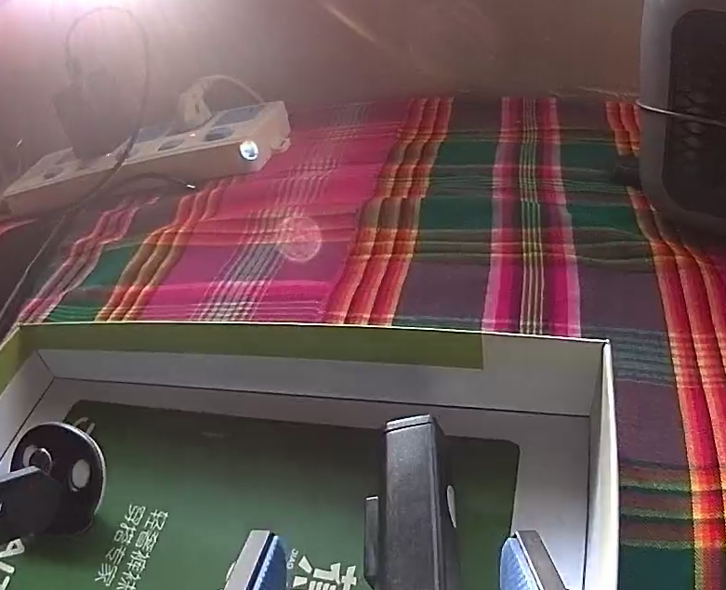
Along the camera's viewing axis, the slim black bar-shaped light located at (x=416, y=540) is 13 cm out.
Between the spot at (x=163, y=290) and the spot at (x=23, y=203), the one that comes first in depth is the spot at (x=163, y=290).
The spot at (x=498, y=501) lies at roughly 16 cm from the camera.
